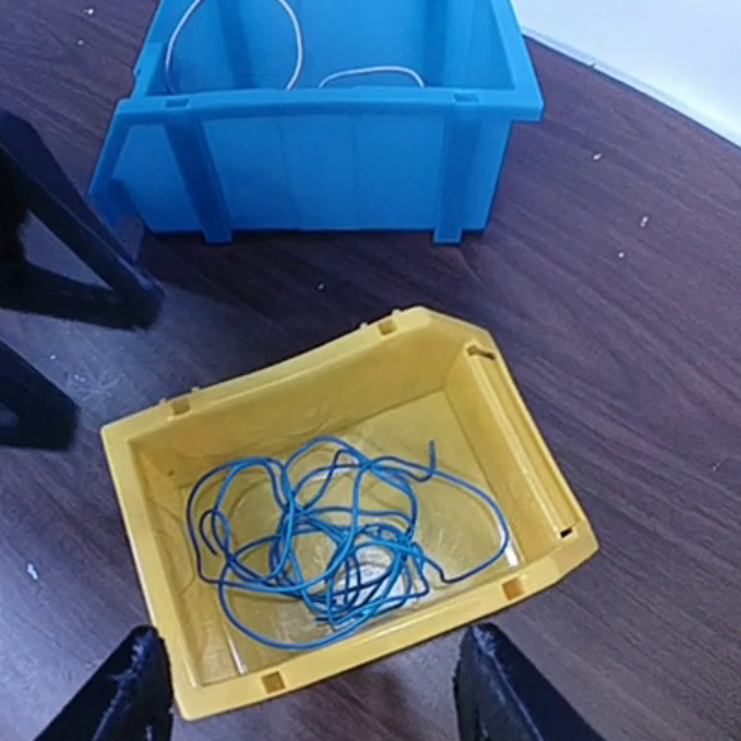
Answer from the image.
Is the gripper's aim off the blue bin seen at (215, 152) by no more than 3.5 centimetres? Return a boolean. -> false
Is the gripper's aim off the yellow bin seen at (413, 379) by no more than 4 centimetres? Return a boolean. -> false
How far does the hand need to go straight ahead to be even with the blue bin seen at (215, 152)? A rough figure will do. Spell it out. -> twenty-six centimetres
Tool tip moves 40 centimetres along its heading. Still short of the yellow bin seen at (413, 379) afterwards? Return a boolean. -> false
